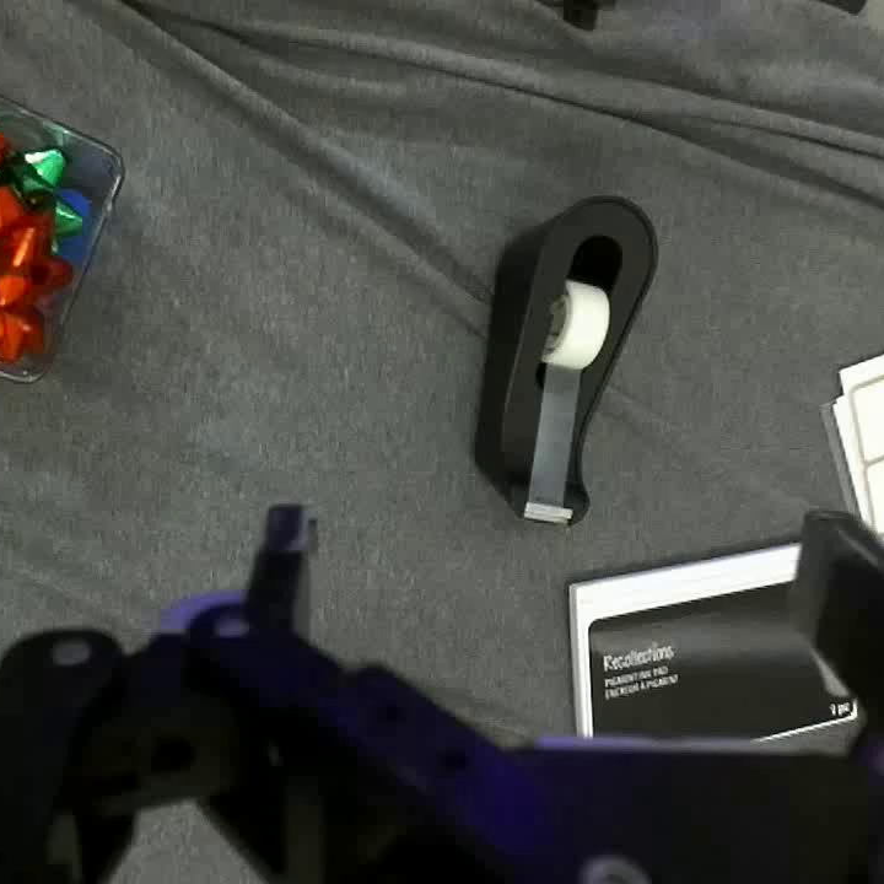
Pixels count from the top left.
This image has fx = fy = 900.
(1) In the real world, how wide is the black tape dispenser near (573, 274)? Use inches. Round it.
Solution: 3in
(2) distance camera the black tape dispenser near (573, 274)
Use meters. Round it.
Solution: 0.47m
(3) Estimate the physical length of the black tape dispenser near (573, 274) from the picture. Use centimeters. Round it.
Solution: 17cm
